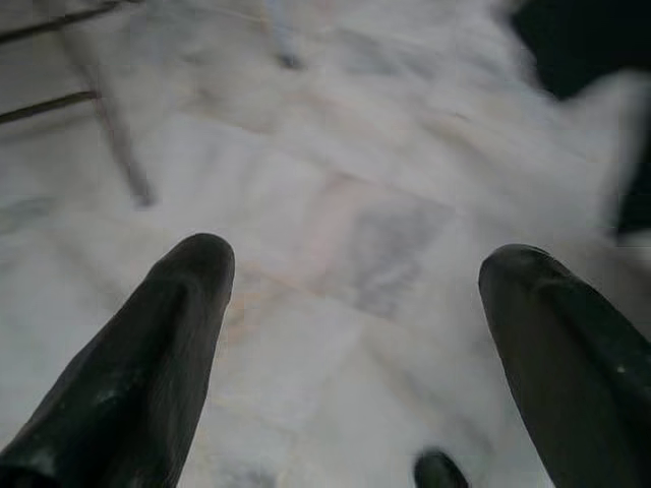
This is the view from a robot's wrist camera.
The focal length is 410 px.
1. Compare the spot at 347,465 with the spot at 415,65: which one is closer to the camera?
The spot at 347,465.
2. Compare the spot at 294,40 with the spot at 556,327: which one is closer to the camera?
The spot at 556,327.
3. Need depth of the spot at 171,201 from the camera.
32.8 in.
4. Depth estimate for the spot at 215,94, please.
35.9 in.
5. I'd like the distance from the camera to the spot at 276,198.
32.1 in.
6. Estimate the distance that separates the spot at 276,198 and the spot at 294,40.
16.1 in.
